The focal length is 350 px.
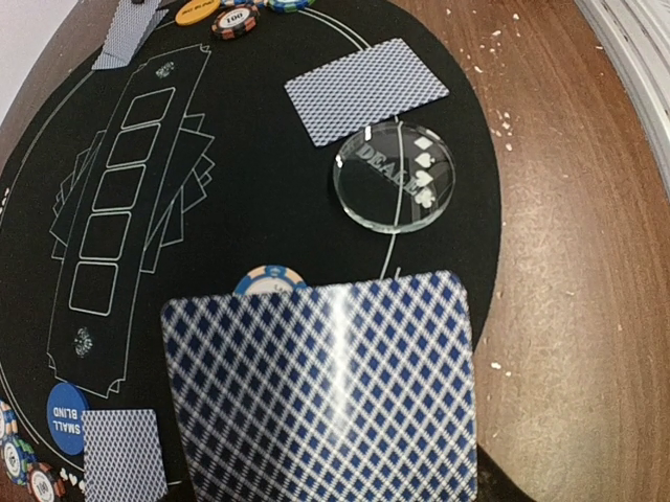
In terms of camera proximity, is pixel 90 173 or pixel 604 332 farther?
pixel 90 173

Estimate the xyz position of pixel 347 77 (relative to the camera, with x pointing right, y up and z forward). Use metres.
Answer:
(0.002, 0.114, 0.198)

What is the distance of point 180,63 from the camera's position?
23.7 cm

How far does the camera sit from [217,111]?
0.210 meters

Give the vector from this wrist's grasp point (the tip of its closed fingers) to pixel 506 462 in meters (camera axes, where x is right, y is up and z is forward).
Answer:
(0.072, -0.037, 0.036)

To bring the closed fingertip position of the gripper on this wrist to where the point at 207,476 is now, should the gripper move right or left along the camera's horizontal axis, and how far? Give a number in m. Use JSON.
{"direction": "left", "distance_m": 0.027}

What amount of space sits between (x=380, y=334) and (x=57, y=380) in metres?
0.242

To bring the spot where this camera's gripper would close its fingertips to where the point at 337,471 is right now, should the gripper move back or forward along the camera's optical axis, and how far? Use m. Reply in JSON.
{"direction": "back", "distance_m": 0.035}

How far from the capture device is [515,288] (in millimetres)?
151

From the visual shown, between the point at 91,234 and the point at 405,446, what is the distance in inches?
9.49

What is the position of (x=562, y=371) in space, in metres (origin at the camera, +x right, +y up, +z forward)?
(0.101, -0.051, 0.136)

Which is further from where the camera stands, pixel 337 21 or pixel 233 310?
pixel 337 21

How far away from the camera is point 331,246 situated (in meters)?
0.169

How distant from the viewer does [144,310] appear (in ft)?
0.582

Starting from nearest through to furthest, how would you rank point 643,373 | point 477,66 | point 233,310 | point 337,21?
point 233,310, point 643,373, point 477,66, point 337,21

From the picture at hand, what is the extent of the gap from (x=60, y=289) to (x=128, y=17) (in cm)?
27.2

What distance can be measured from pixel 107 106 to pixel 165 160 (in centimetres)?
12.2

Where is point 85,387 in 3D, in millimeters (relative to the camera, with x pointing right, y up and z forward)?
(-163, -79, 171)

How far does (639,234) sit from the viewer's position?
145mm

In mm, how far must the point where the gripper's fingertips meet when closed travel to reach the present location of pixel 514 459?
91

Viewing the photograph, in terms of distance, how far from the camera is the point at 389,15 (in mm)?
213

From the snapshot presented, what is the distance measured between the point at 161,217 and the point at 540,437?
23.5 cm

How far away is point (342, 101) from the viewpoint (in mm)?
192

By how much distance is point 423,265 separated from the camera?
0.159m

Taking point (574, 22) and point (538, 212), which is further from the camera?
point (574, 22)

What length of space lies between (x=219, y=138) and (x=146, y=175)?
5.8 cm

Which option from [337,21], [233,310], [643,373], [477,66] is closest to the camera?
[233,310]
